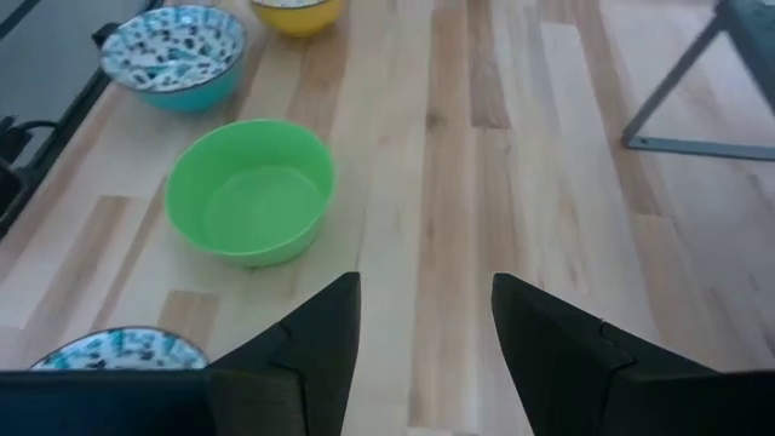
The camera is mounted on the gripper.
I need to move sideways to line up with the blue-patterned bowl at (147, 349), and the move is 14.7 centimetres to the left.
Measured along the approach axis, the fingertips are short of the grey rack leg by 27.5 centimetres.
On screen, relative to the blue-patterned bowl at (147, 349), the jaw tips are higher.
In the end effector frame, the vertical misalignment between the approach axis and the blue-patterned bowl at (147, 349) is 8.9 centimetres down.
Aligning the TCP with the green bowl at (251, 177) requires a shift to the left.
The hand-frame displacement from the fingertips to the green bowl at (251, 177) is 12.8 centimetres to the left, 2.6 centimetres down and 22.6 centimetres forward.
